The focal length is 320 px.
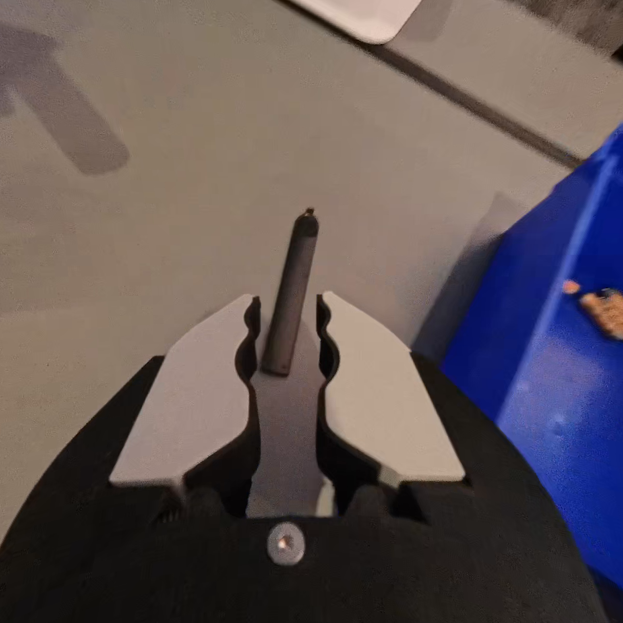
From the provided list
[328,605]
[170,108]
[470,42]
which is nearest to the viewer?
[328,605]

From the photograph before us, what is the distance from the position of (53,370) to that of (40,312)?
0.136ft

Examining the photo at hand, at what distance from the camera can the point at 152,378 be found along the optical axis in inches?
3.31

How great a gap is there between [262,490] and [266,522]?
0.171 m

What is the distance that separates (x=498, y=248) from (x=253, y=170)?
0.215 m

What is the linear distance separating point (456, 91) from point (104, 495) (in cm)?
41.5

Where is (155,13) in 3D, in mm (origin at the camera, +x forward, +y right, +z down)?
(295, -145, -273)

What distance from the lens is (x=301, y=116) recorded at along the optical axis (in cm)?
29.2

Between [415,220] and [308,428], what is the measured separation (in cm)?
19.0

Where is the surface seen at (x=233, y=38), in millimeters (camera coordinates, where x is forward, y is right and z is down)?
(304, -74, -254)

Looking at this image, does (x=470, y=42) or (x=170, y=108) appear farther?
(x=470, y=42)

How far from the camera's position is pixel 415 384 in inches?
3.41

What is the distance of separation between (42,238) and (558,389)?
39.4 centimetres

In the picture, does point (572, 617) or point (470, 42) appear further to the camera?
point (470, 42)

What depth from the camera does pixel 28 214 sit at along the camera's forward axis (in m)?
0.222

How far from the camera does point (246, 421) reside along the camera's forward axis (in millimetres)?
73

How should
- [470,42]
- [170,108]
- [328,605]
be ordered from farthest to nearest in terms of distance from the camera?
[470,42] → [170,108] → [328,605]

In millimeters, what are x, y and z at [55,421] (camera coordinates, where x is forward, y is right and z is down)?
(190, -159, 68)

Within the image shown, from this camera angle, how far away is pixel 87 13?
0.282 meters

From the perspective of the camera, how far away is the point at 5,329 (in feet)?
0.651

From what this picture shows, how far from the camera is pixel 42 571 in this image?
1.85 inches

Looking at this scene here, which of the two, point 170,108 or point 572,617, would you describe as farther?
point 170,108

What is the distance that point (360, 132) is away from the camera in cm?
29.9
